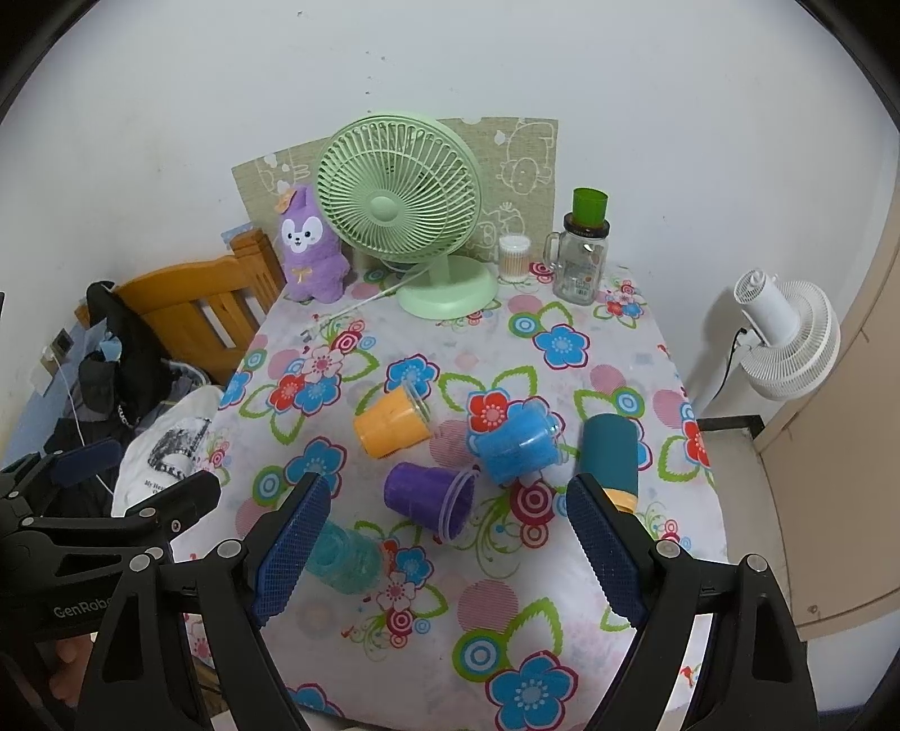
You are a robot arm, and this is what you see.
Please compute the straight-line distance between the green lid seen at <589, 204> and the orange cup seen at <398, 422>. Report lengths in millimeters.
397
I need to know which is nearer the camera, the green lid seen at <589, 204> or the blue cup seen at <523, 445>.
blue cup
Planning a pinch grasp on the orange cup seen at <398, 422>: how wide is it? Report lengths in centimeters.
8
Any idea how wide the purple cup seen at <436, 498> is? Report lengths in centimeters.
6
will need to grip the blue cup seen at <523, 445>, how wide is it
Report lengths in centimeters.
8
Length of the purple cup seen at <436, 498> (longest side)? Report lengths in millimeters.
88
